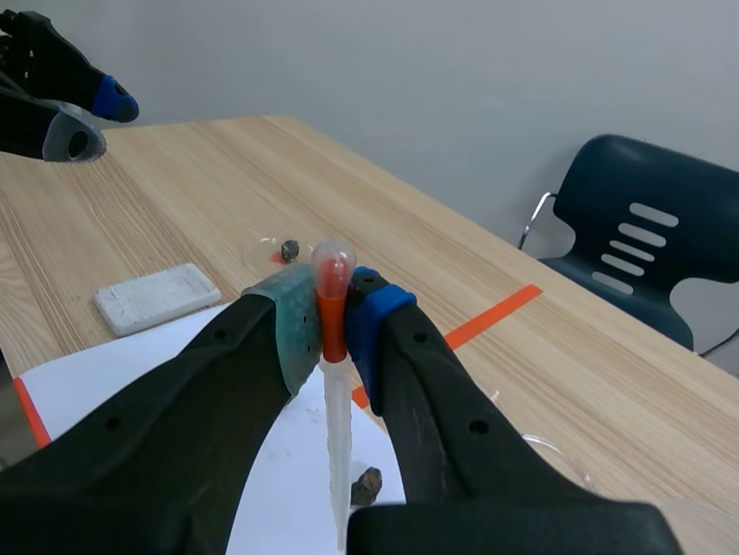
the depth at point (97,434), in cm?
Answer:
6.1 cm
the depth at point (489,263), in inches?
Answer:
24.8 in
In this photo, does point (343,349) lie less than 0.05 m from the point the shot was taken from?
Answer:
no
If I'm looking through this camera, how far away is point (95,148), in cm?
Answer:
24.8 cm
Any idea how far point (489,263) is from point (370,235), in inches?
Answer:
6.7 in
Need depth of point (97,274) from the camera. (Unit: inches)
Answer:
18.3 in
